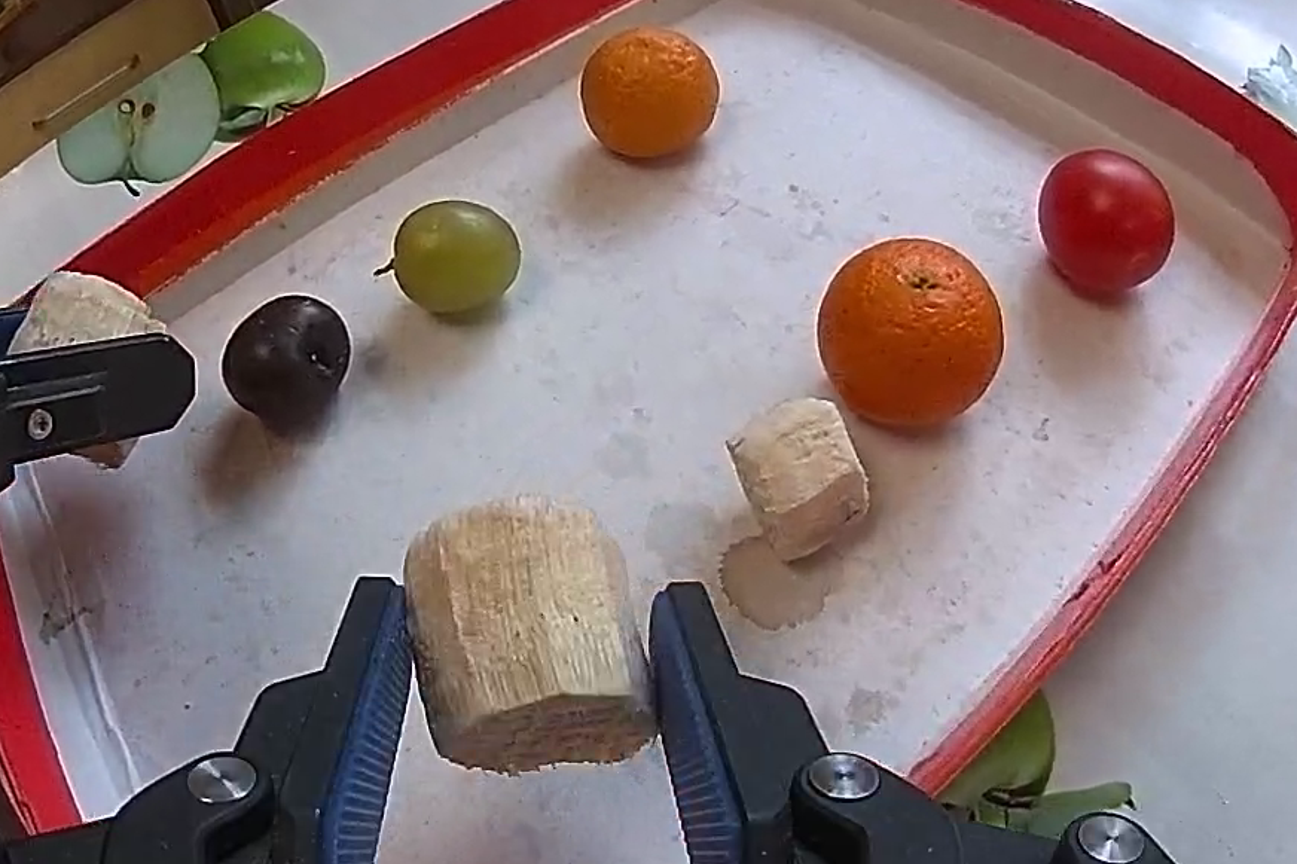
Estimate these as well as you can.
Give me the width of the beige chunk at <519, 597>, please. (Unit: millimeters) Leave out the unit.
27
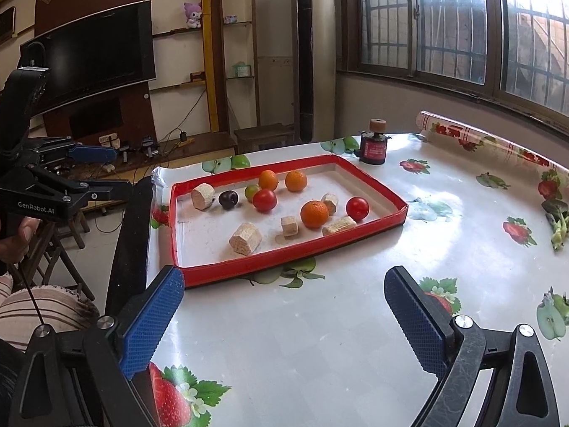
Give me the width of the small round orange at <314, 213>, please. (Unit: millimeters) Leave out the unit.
36
